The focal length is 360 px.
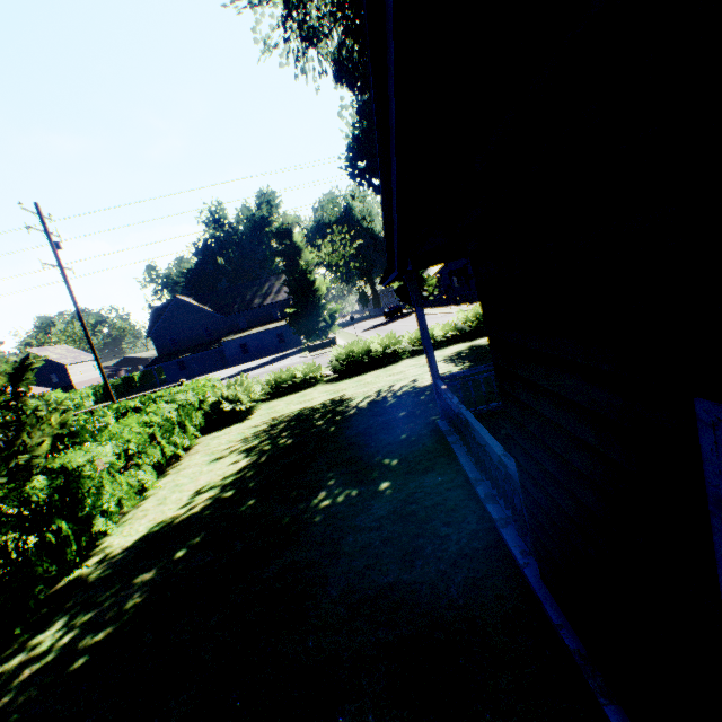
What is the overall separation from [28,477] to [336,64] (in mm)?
17474

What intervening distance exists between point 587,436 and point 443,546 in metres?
3.37

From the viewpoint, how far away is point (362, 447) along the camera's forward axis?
8.59m

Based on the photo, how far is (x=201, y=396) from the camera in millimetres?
15102

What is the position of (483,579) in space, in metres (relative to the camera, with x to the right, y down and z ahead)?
(1.35, 2.41, 3.98)

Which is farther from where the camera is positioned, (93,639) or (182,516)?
(182,516)

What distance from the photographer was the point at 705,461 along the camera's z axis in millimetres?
1171

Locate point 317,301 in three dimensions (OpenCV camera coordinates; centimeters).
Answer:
(-505, -688, 4194)

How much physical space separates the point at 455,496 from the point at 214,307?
54.1 m

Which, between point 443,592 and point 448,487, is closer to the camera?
point 443,592

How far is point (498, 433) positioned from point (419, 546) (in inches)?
126

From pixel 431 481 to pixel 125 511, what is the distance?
748 cm

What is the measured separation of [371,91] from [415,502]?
17.6 feet

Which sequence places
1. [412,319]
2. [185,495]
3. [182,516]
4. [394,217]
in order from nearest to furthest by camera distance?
[394,217] → [182,516] → [185,495] → [412,319]

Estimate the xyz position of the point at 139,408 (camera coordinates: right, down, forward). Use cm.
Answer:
(-1077, 233, 1753)

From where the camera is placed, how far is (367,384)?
1512 centimetres

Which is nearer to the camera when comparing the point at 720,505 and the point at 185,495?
the point at 720,505

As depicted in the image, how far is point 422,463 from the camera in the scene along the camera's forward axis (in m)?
7.00

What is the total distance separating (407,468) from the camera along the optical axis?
22.8ft

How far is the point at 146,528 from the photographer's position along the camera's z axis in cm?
751

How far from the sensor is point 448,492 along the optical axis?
228 inches

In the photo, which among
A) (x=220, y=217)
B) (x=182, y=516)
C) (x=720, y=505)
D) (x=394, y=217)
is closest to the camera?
(x=720, y=505)

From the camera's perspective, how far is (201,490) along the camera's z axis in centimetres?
873
